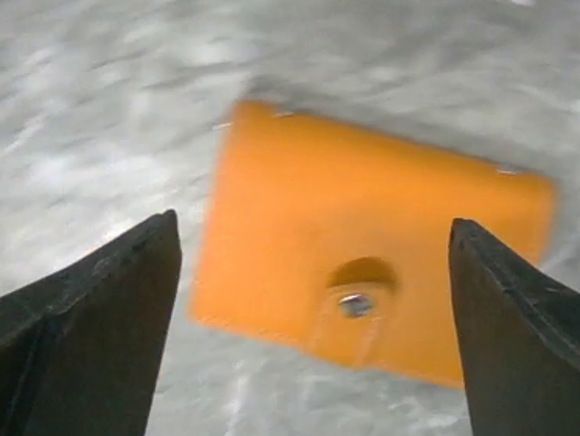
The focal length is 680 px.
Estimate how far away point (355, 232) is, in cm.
22.0
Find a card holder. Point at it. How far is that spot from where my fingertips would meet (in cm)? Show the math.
Where the fingertips would meet: pixel (311, 230), depth: about 14.9 cm
Card holder: pixel (372, 226), depth: about 22.0 cm
Forward = object depth - fingertip depth = 22.0 - 14.9 = 7.1 cm
Right of the fingertips: about 1.7 cm
Down from the fingertips: about 0.8 cm
Straight-line distance = sqrt(forward^2 + right^2 + down^2) = sqrt(7.1^2 + 1.7^2 + 0.8^2) = 7.3 cm
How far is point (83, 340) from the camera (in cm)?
9.4
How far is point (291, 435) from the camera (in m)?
0.26
